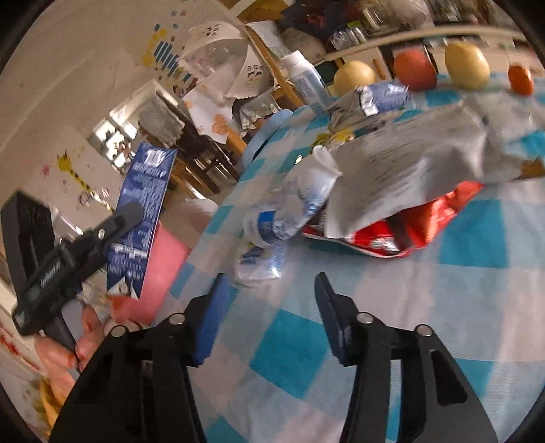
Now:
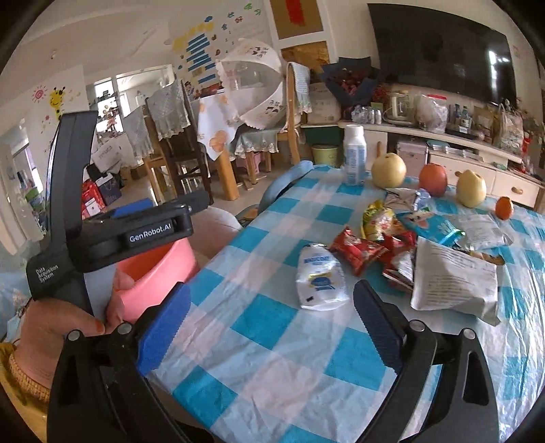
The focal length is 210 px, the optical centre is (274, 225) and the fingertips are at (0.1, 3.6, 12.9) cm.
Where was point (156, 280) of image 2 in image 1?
[150, 282]
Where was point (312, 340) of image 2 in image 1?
[244, 323]
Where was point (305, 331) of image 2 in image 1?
[241, 314]
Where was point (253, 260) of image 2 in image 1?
[216, 242]
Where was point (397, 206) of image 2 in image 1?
[350, 122]
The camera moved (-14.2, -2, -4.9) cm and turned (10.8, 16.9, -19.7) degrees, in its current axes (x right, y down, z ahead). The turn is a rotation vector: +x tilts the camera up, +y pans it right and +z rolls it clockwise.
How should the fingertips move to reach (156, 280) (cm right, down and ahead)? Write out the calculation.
Same point in image 1: (150, 282)
Lens distortion: too large to triangulate
Estimated depth ≈ 23.2 cm
Right of the camera ≈ -15.1 cm
Down from the camera ≈ 7.0 cm
From the fingertips = (right, down, depth) − fingertips = (-15.1, 7.0, 23.2) − (0.1, 3.6, 12.9) = (-15.2, 3.4, 10.3) cm
Would closing now pinch that exact spot? no
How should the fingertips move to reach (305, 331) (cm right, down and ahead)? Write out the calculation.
Same point in image 1: (241, 314)
Lens distortion: large, but it mostly cancels out here
Corrected for the turn = (241, 314) rotated by (-10.8, -16.9, 19.7) degrees = (121, 347)
Parallax in x = 121 − 305 = -184 px
Pixels from centre = 121 − 274 = -153 px
Depth = (focal length × move right − pixels from centre × move ahead) / parallax = (210 × (-14.2) − (-153) × (-4.9)) / (-184) = (-2982 − 749.7) / (-184) = -3731.7 / (-184) = 20.3 cm
Right of the camera ≈ 3.4 cm
Down from the camera ≈ 11.4 cm
From the fingertips = (right, down, depth) − fingertips = (3.4, 11.4, 20.3) − (0.1, 3.6, 12.9) = (3.3, 7.8, 7.4) cm
Would closing now pinch that exact spot? no
